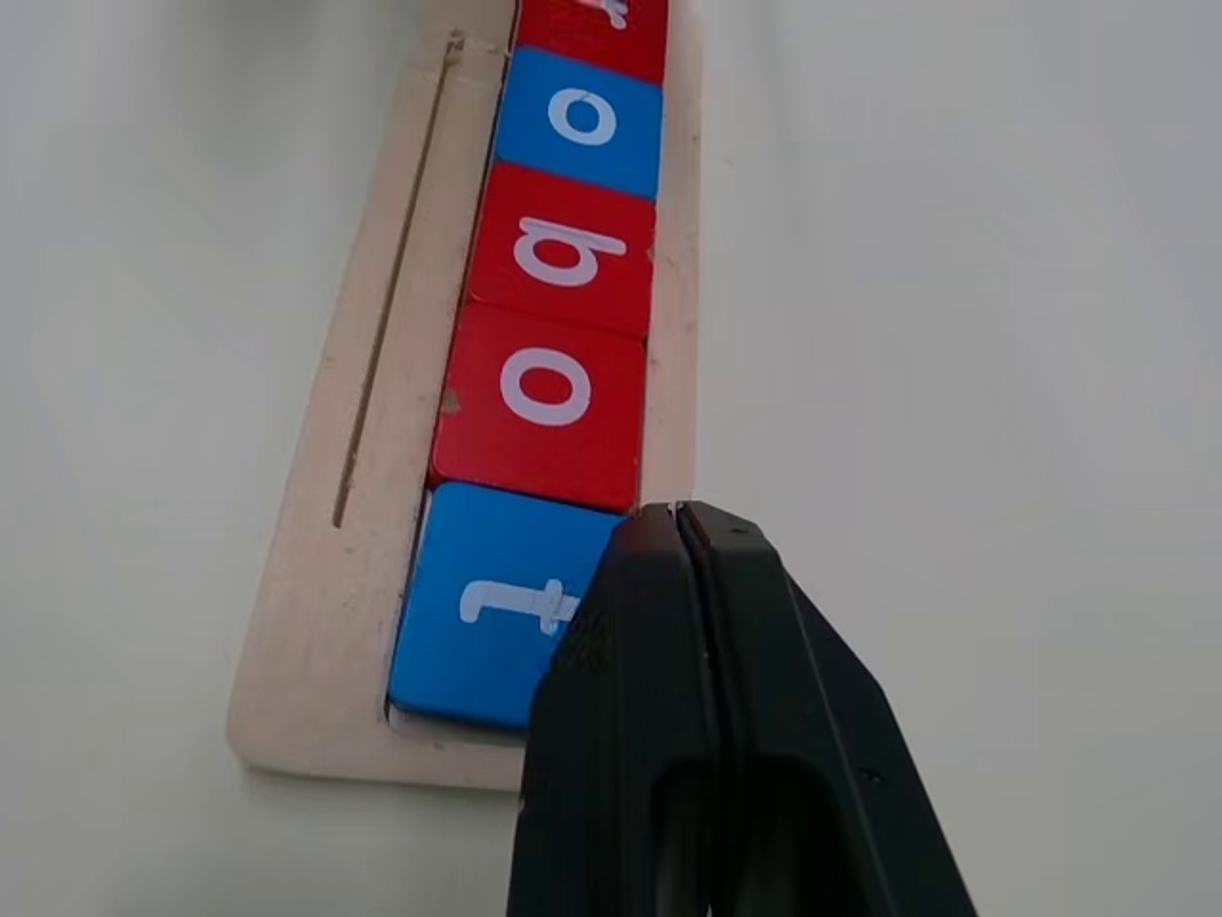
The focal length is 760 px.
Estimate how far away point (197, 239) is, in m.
0.127
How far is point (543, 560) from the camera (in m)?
0.112
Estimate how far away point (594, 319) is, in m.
0.131
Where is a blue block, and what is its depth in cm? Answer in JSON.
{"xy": [506, 562], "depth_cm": 11.1}
